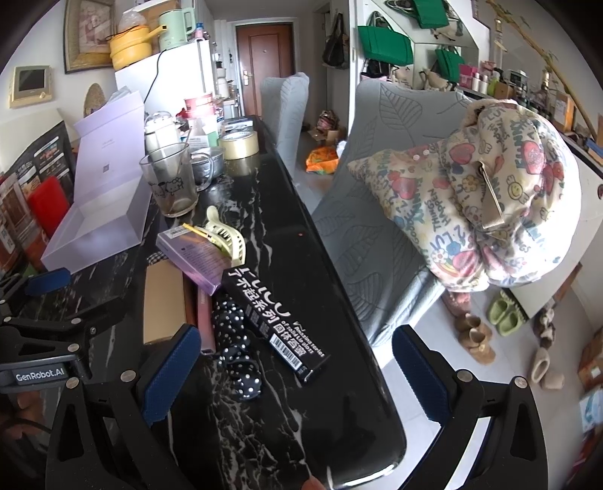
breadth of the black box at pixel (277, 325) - 1.1 inches
